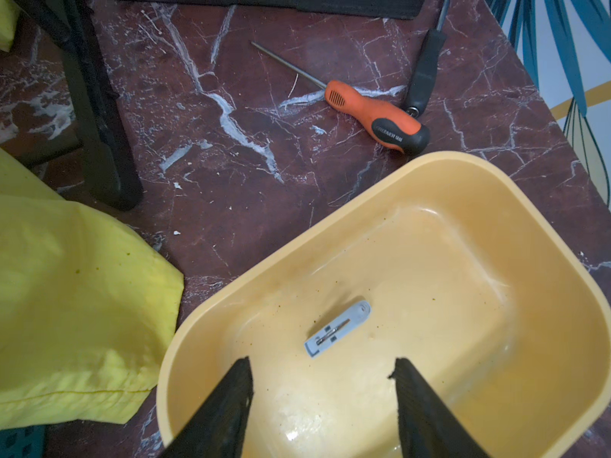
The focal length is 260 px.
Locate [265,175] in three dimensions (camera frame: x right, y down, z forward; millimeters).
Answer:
(-36, -46, 237)

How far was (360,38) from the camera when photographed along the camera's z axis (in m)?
0.265

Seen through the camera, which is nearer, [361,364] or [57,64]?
[361,364]

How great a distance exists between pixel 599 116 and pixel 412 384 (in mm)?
345

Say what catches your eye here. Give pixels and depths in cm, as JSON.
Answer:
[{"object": "yellow tub", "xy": [579, 301], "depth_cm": 14.9}, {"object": "pale grey clothespin", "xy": [337, 328], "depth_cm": 18.8}]

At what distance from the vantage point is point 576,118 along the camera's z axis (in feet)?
0.856

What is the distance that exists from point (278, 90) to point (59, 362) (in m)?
0.245

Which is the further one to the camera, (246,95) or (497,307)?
(246,95)

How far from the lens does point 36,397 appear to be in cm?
13.7

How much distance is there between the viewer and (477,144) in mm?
236

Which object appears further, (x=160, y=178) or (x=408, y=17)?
(x=408, y=17)

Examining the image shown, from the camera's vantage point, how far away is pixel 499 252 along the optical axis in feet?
0.619

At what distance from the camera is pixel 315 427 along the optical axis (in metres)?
0.189

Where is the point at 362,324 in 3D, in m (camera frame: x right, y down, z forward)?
(0.042, 0.065, 0.189)

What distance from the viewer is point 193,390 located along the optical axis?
0.161 m

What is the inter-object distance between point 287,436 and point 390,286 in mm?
128

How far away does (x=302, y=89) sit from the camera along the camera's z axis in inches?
10.02

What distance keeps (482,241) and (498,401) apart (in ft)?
0.342
